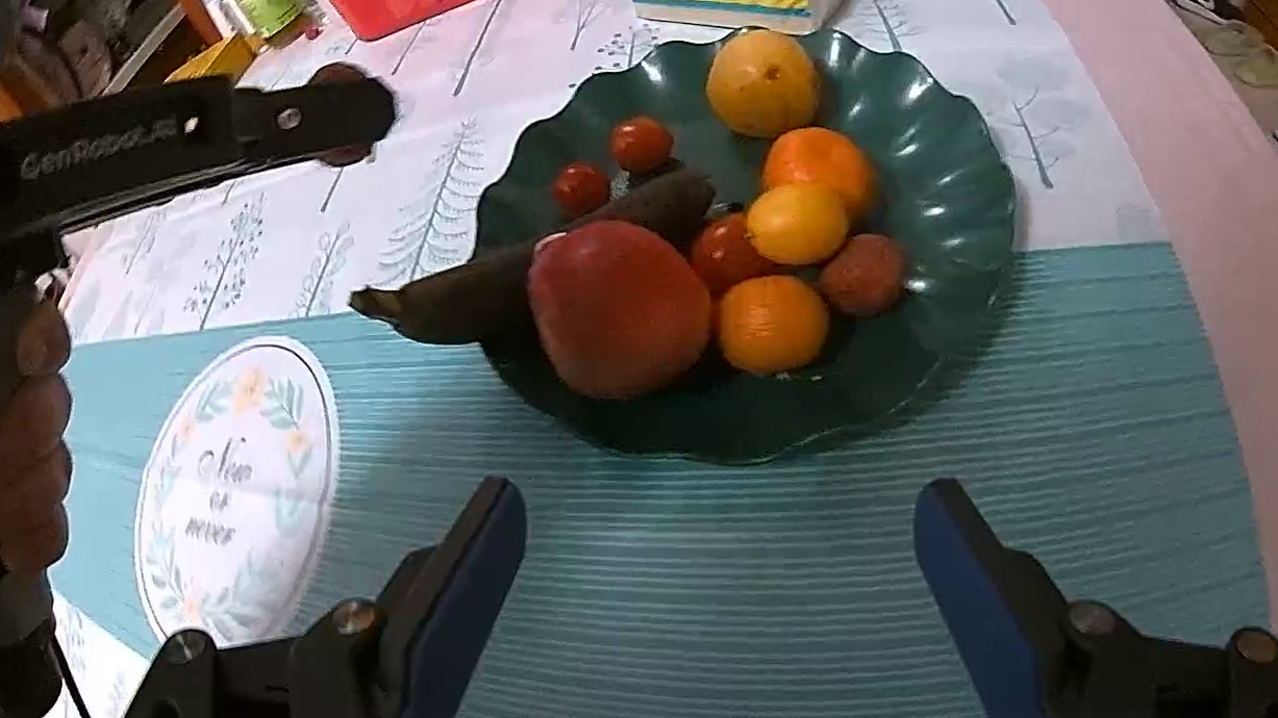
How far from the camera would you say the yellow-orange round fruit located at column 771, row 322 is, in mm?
About 216 millimetres.
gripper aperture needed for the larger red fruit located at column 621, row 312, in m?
About 0.056 metres.
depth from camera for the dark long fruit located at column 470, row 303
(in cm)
About 23.2 centimetres.
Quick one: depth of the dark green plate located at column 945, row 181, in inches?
About 10.4 inches.
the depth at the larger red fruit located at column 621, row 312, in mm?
About 202 millimetres.
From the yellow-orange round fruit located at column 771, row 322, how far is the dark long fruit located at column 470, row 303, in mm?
About 115 millimetres.
